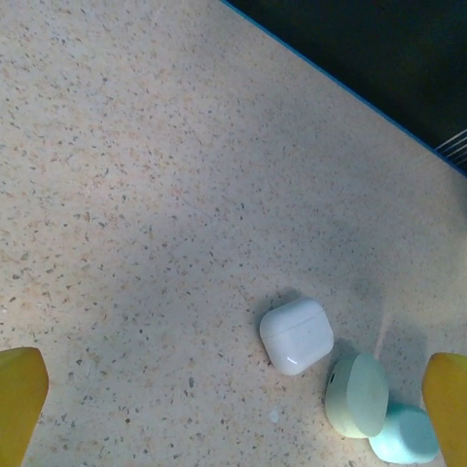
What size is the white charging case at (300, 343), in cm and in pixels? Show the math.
Physical size: about 4.3 cm
Edges: (284, 305), (310, 365)
Apparent size = sqrt((310 - 284)^2 + (365 - 305)^2) = 65 px
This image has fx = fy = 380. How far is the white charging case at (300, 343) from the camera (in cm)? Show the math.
Distance = focal length * physical size / apparent size = 380 * 4.3 / 65 = 25.1 cm
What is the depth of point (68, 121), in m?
0.24
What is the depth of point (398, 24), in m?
0.49
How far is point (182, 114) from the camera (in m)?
0.31
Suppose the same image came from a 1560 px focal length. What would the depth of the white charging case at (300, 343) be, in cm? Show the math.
Distance = focal length * physical size / apparent size = 1560 * 4.3 / 65 = 103.2 cm
